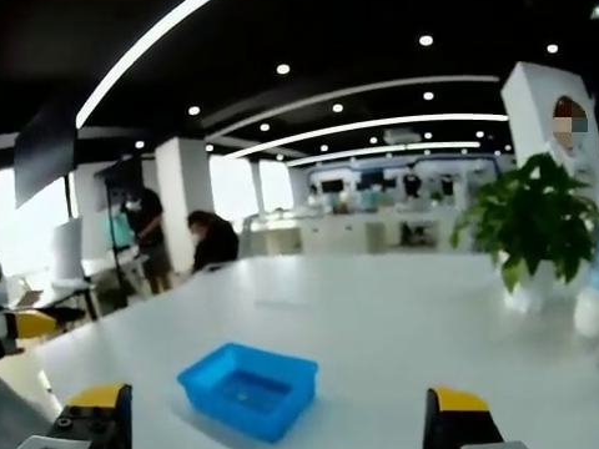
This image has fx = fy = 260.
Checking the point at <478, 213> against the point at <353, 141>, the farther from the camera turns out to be the point at <353, 141>.
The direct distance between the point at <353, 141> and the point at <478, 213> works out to 5.0 m.
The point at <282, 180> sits 5.1 m from the camera.
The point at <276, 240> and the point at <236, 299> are 2.9 m apart.
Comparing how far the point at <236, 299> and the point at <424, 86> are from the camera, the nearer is the point at <236, 299>.
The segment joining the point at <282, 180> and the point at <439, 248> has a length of 3.4 m.
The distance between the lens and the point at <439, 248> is 2.5 m.
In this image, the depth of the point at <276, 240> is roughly 3.6 m.
